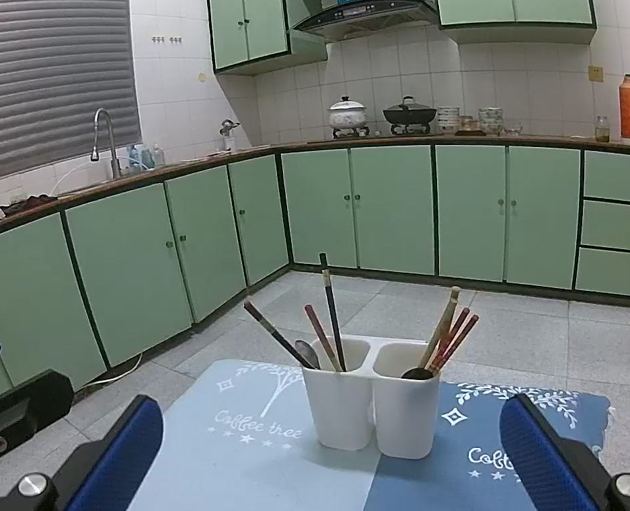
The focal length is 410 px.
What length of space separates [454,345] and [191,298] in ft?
5.530

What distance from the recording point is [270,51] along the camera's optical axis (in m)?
2.304

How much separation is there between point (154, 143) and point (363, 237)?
1351 mm

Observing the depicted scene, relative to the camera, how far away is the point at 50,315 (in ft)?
4.275

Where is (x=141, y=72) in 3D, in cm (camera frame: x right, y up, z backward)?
(-102.6, 109.5, -211.2)

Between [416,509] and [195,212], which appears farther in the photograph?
[195,212]

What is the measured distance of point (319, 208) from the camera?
7.814ft

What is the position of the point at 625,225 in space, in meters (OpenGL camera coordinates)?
(1.418, 0.164, -1.496)

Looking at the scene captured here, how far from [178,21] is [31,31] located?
3.369 ft

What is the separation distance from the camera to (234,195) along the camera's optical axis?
2121 millimetres

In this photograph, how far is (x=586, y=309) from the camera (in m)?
1.640

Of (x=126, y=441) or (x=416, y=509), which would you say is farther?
(x=416, y=509)

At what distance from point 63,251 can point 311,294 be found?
129.7 cm

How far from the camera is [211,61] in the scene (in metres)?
2.552

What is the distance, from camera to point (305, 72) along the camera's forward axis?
2.713m

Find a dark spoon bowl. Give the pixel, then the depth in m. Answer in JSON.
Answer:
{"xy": [416, 374], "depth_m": 0.389}

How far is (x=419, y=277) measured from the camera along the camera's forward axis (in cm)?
218.0

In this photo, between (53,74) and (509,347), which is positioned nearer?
(509,347)
